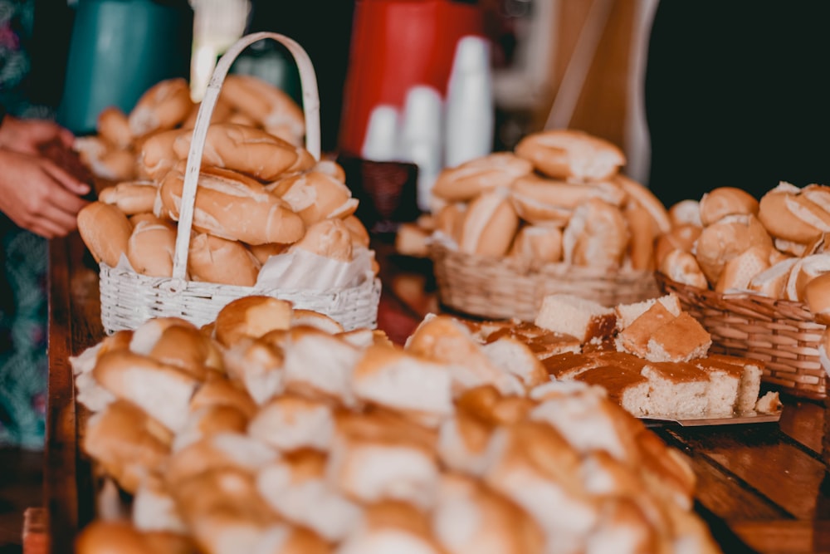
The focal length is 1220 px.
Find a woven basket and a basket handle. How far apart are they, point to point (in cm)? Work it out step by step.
Woven basket: pixel (212, 296), depth ≈ 121.8 cm
Basket handle: pixel (205, 121), depth ≈ 119.8 cm
Difference across the image ≈ 17.3 cm
Depth difference = 121.8 - 119.8 = 2.0 cm
Distance = √(difference across the image² + depth difference²) = √(17.3² + 2.0²) = 17.4 cm
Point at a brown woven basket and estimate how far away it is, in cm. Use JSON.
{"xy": [528, 284], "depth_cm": 148.8}
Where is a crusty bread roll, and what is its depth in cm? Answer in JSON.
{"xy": [231, 208], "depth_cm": 124.4}
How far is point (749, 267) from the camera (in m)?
1.30
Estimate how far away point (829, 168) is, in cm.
197.2
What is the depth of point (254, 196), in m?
1.25
